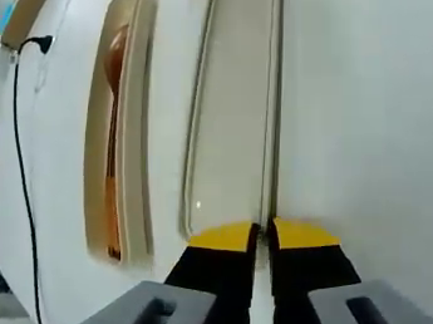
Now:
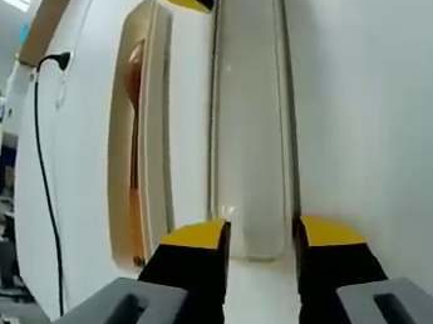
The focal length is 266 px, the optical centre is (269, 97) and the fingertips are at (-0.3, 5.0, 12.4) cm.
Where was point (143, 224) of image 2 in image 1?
[119, 214]
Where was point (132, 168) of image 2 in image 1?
[109, 157]
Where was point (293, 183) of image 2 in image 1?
[271, 181]
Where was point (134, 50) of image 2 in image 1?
[117, 36]
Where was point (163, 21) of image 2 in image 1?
[148, 8]
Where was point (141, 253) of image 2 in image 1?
[116, 243]
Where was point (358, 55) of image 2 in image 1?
[345, 51]
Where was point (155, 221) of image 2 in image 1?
[131, 213]
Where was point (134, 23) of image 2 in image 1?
[119, 8]
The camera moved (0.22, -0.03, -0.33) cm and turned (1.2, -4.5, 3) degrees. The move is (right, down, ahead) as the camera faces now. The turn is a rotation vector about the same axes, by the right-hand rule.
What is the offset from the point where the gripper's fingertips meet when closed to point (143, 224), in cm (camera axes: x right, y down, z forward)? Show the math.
Same point in image 1: (119, 214)
Lens distortion: too large to triangulate
Depth ≈ 14.4 cm
Right of the camera ≈ -8.2 cm
Down from the camera ≈ 8.2 cm
Offset = (right, down, depth) − fingertips = (-8.2, 8.2, 14.4) − (-0.3, 5.0, 12.4) = (-7.9, 3.2, 2.0) cm
Would the fingertips close on that exact spot? no
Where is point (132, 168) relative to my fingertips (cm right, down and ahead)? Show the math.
Same point in image 1: (109, 157)
Lens distortion: too large to triangulate
Depth ≈ 18.5 cm
Right of the camera ≈ -10.9 cm
Down from the camera ≈ 5.6 cm
Offset = (right, down, depth) − fingertips = (-10.9, 5.6, 18.5) − (-0.3, 5.0, 12.4) = (-10.6, 0.6, 6.1) cm
Would the fingertips close on that exact spot? no
